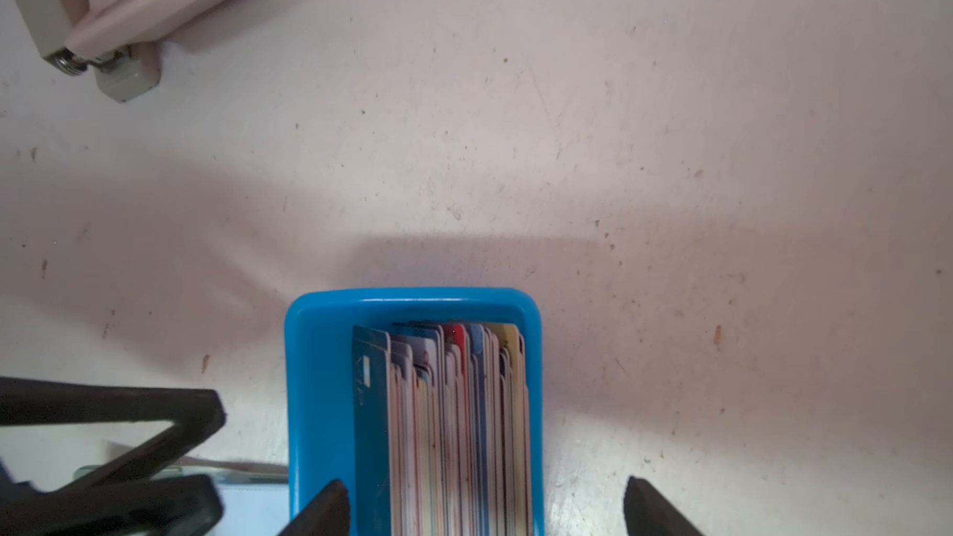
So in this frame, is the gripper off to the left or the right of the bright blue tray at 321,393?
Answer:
Right
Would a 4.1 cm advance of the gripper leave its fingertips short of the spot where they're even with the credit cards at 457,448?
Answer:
No
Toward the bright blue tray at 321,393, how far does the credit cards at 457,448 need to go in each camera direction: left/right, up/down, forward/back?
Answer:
Left: 5.5 cm, up: 1.2 cm and forward: 2.2 cm
